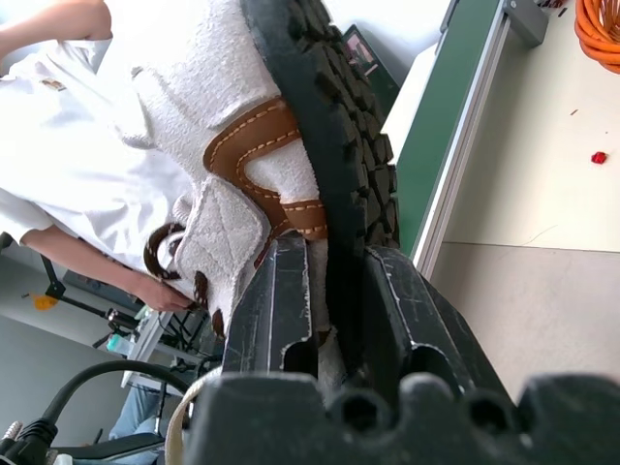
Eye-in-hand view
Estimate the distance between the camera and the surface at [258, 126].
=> 8.1 cm
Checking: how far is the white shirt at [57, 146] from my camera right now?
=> 79.1 cm
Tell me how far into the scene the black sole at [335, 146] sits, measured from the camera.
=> 8.3 cm
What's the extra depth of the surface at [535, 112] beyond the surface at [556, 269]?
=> 9.8 cm
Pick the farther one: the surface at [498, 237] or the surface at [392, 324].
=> the surface at [498, 237]
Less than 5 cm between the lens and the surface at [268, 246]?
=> no
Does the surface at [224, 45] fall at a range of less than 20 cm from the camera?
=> yes
